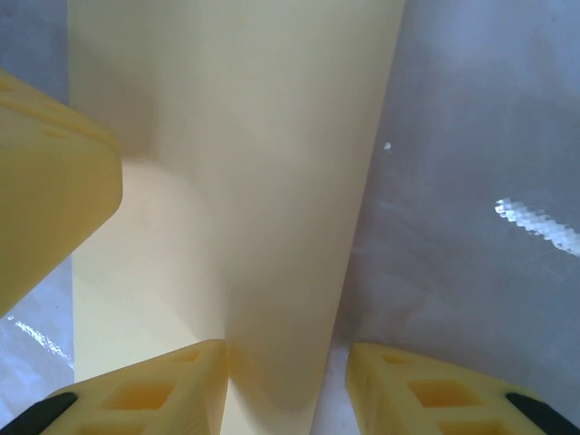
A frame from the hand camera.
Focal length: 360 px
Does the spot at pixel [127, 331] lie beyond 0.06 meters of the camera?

Yes

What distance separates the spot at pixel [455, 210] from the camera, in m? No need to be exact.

0.07 meters

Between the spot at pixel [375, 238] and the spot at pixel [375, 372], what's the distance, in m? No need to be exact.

0.03 meters

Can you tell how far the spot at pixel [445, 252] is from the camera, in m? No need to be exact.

0.08 meters

